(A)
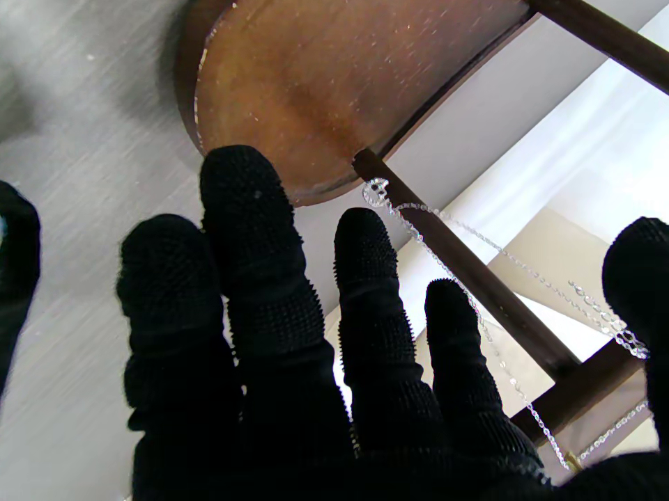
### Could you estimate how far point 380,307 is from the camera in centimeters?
10.3

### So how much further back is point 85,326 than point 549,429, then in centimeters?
6.3

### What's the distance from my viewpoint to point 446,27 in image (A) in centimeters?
17.0

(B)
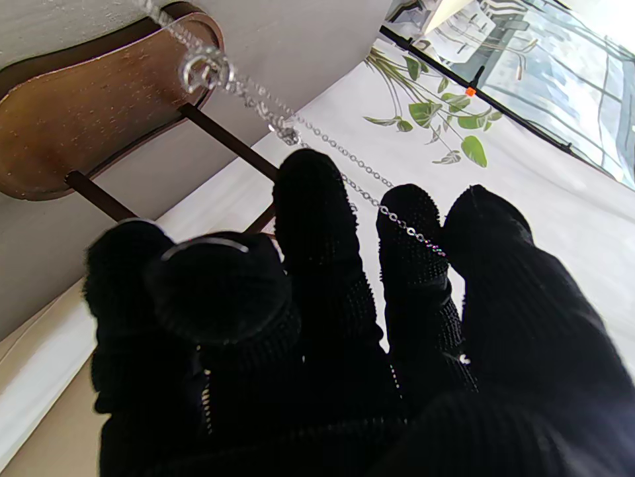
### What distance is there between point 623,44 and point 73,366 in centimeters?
312.3

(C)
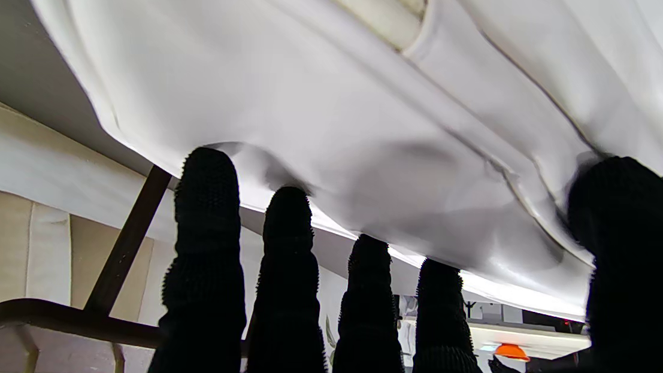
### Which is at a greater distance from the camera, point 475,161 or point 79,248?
point 79,248

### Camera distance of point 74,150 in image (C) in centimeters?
34.3

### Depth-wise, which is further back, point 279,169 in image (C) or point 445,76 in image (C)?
point 279,169 in image (C)

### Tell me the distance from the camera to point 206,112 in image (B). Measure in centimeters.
48.6

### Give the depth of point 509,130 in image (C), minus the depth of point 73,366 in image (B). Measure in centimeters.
-34.7

